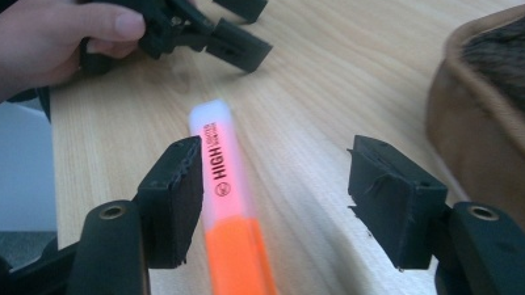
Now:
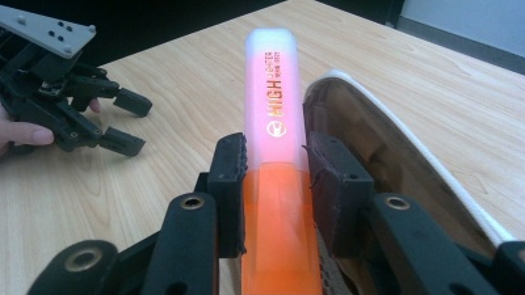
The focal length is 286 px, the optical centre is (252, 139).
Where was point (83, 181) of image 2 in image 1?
[182, 107]
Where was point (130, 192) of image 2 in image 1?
[258, 121]
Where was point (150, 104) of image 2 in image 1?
[264, 1]
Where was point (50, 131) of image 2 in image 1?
[140, 16]
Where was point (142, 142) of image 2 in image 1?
[268, 47]
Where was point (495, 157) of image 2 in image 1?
out of view
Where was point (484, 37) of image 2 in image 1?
out of view
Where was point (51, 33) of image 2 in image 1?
moved
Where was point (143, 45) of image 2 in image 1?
out of view
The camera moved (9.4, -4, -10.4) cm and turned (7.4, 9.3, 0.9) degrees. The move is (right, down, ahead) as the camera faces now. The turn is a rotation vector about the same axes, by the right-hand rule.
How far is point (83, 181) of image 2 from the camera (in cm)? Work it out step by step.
In image 1: (182, 107)
Lens distortion: small
Without the rotation = (182, 107) rotated by (-7.4, -9.3, -0.9) degrees = (131, 145)
Shift in x = 131 - 83 = 48 px
Pixels from centre = 131 - 252 = -121 px
Depth = (focal length × move right - pixels from centre × move ahead) / shift = (286 × 9.4 - (-121) × (-10.4)) / 48 = (2688.4 - 1258.4) / 48 = 1430 / 48 = 29.8 cm
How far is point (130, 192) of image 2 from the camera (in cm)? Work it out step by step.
In image 1: (258, 121)
Lens distortion: small
Without the rotation = (258, 121) rotated by (-7.4, -9.3, -0.9) degrees = (211, 158)
Shift in x = 211 - 130 = 81 px
Pixels from centre = 211 - 252 = -41 px
Depth = (focal length × move right - pixels from centre × move ahead) / shift = (286 × 9.4 - (-41) × (-10.4)) / 81 = (2688.4 - 426.4) / 81 = 2262 / 81 = 27.9 cm
